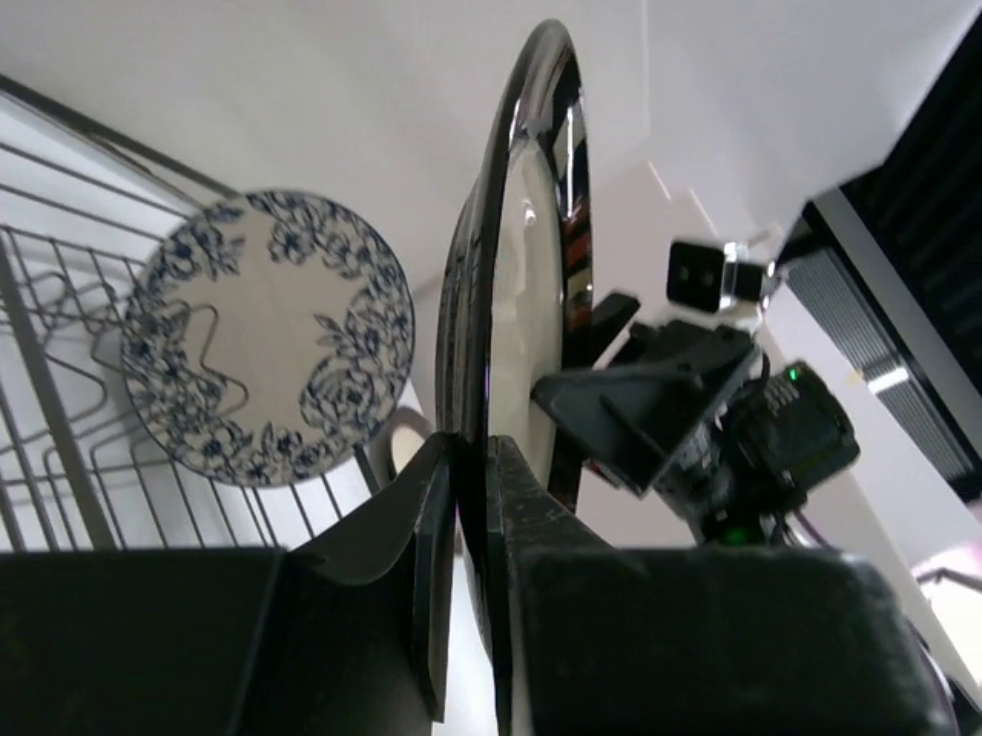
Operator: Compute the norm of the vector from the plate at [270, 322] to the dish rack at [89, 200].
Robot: roughly 23.2cm
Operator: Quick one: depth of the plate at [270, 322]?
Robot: It's about 41.1cm away.
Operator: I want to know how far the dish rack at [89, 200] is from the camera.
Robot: 49.7cm, roughly.
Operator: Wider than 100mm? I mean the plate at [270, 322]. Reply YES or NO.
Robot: YES
